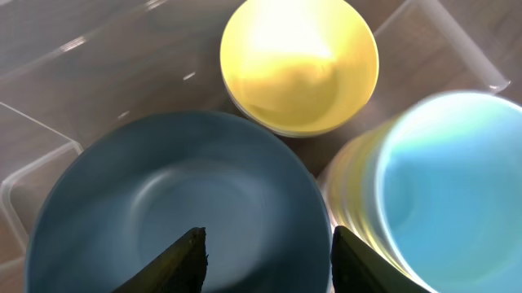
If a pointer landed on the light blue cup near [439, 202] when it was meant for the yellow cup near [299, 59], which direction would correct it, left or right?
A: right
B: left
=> B: left
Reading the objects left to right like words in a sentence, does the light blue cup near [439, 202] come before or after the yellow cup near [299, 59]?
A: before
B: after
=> B: after
